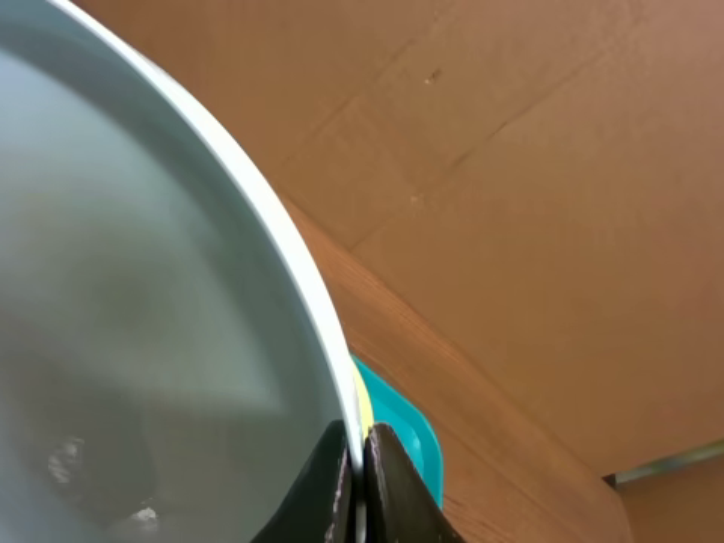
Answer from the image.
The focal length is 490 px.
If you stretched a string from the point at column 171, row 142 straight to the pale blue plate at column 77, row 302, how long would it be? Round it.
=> ~0.05 m
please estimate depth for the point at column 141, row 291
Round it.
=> ~0.12 m
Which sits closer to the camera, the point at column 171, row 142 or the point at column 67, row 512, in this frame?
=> The point at column 171, row 142
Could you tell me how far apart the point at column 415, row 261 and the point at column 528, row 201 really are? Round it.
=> ~0.17 m
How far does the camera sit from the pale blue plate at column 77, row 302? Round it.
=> ~0.13 m
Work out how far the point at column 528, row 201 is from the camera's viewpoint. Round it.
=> ~0.61 m
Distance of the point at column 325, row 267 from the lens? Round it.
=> ~0.61 m
